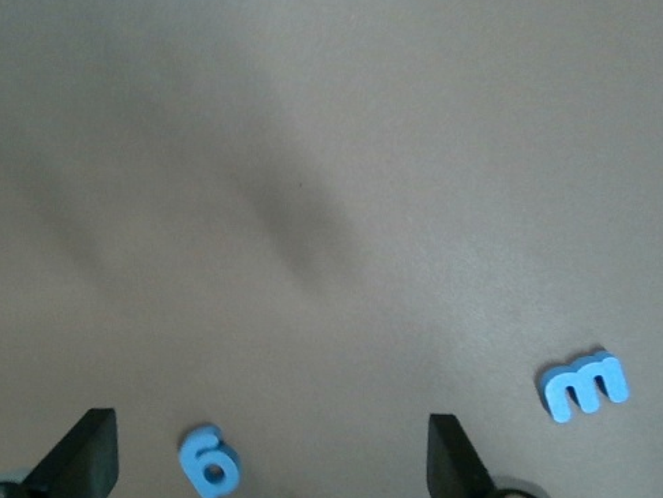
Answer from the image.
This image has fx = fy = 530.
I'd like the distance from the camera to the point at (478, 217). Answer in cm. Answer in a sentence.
The camera's distance to the point at (478, 217) comes out to 23.9 cm.
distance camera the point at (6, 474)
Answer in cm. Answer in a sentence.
Looking through the camera, the point at (6, 474) is about 25.4 cm away.
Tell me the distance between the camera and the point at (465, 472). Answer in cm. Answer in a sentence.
By my estimate, the point at (465, 472) is 12.0 cm from the camera.
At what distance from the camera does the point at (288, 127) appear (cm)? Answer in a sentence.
The point at (288, 127) has a depth from the camera of 22.7 cm.
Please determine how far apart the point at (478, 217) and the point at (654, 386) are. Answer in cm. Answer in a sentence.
Taking depth into account, the point at (478, 217) and the point at (654, 386) are 12.1 cm apart.
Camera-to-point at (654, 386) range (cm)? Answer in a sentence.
The point at (654, 386) lies at roughly 25.9 cm from the camera.
